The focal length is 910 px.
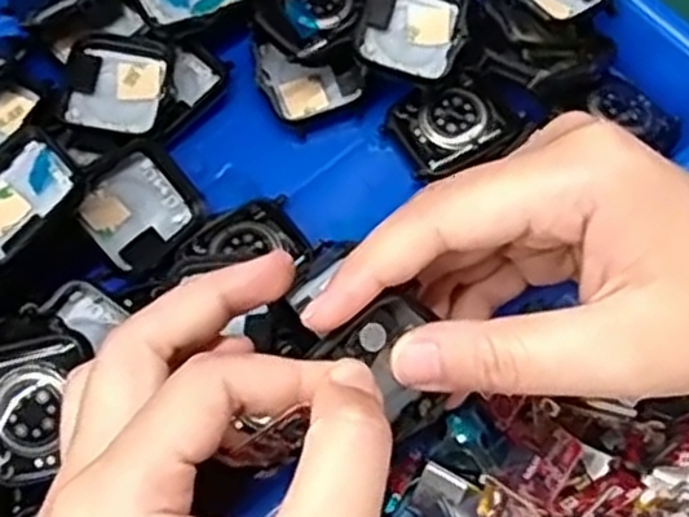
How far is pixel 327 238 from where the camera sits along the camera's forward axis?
1.030 feet

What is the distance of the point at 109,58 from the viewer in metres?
0.34

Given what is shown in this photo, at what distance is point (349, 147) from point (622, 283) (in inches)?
5.43

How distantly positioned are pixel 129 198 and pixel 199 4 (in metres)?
0.09

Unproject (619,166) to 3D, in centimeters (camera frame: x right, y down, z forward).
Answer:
(6.5, -2.2, 21.4)

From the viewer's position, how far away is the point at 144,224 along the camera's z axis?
313 millimetres

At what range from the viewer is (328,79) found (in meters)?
0.34

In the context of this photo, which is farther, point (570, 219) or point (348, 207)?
point (348, 207)

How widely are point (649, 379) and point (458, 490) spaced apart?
0.09 m

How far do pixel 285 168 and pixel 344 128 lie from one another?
0.089 feet

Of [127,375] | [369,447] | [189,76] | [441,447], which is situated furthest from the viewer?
[189,76]

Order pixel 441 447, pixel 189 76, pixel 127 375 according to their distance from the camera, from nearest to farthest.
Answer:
pixel 127 375, pixel 441 447, pixel 189 76

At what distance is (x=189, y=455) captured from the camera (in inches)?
7.97

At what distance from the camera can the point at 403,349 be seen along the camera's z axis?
9.10 inches

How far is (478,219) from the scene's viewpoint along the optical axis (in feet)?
0.71

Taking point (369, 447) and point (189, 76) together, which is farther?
point (189, 76)

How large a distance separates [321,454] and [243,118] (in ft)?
0.55

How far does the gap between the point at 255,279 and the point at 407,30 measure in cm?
13.5

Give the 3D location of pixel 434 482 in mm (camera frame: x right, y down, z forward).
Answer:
(28, 70, 286)

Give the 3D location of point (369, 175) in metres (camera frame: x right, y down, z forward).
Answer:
(0.009, -0.030, 0.328)

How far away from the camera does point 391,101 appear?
337 mm

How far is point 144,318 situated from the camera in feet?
0.77

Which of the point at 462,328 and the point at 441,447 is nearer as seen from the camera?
the point at 462,328
